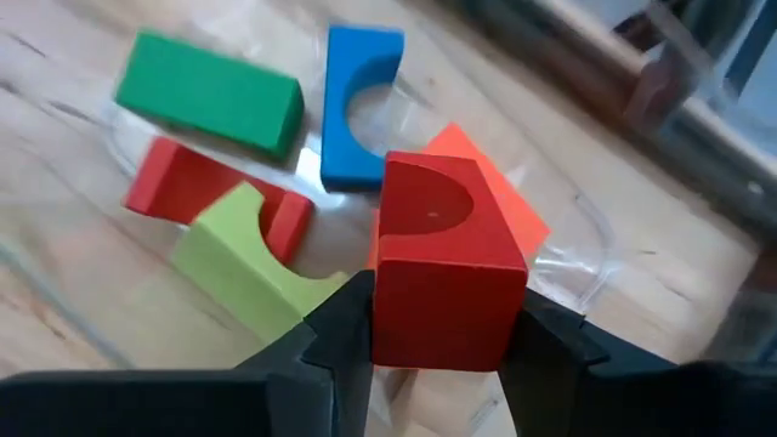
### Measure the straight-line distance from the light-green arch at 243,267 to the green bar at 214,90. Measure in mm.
69 mm

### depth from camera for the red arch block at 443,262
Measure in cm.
7.7 cm

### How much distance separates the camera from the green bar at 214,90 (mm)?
150 mm

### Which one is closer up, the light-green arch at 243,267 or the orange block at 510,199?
the light-green arch

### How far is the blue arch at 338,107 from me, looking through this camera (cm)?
15.3 cm

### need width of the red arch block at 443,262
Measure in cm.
3.0 cm

